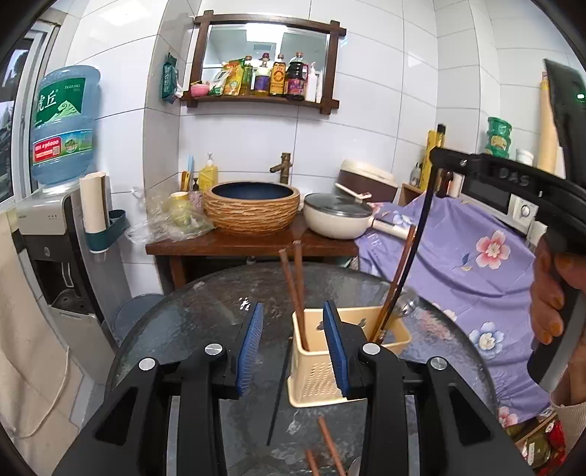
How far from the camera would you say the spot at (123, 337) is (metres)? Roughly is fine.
0.59 metres
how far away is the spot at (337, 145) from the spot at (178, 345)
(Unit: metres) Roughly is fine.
1.14 metres
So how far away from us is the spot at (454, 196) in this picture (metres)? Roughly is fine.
0.95 metres
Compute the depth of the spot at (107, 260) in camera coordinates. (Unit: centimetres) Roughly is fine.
65 centimetres
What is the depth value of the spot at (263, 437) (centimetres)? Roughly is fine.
23 centimetres
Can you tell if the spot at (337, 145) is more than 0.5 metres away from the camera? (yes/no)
Yes
